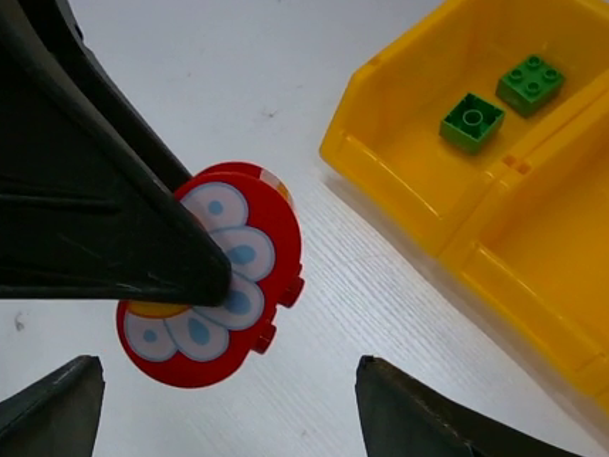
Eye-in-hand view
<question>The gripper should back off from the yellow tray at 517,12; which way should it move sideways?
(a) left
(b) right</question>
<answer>a</answer>
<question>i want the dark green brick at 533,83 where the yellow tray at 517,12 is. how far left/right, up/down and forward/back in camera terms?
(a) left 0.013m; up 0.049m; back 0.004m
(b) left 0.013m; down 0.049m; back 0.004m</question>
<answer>a</answer>
